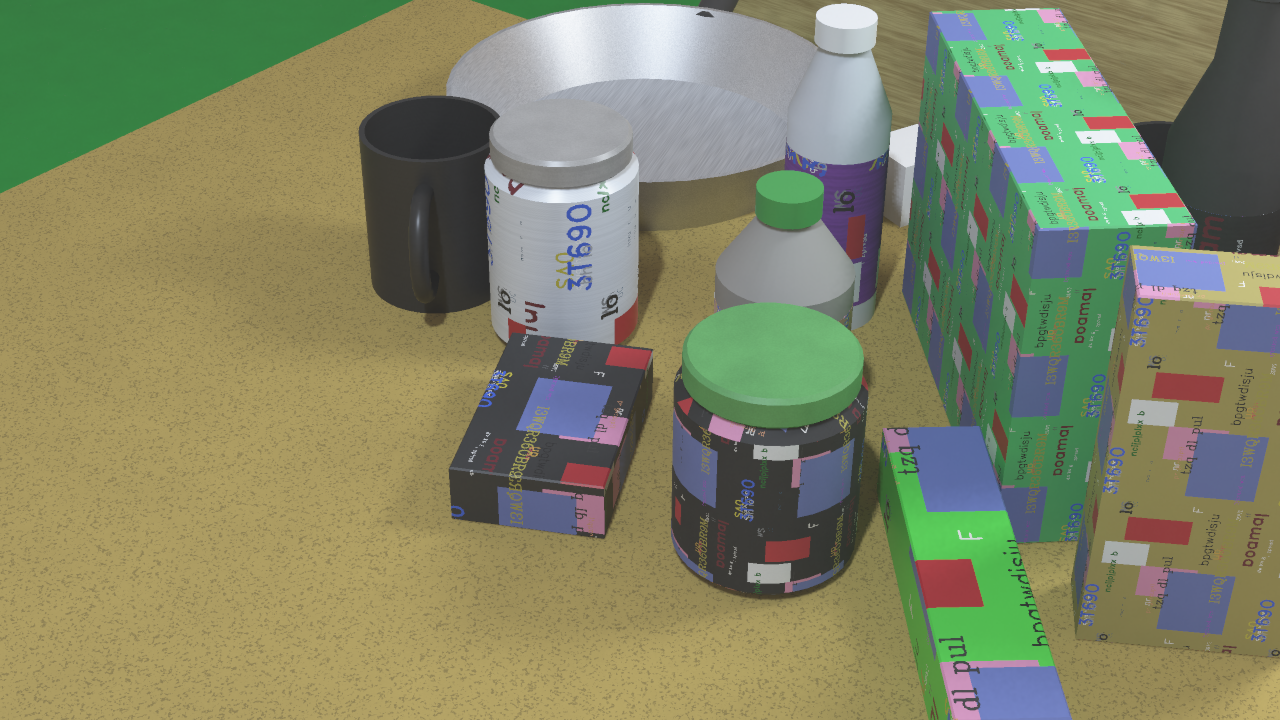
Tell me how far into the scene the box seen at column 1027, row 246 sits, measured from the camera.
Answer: ~30.7in.
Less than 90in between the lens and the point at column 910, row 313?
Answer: Yes.
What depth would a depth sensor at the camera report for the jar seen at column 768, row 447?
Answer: ~30.5in.
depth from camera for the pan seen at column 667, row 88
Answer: ~48.2in.
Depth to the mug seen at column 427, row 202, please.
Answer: ~37.5in.
